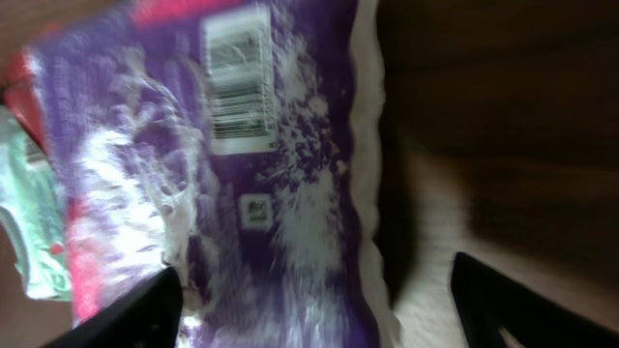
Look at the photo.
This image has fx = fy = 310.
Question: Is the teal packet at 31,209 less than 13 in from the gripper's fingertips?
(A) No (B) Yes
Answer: B

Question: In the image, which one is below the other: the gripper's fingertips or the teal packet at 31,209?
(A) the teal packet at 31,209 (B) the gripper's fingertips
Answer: B

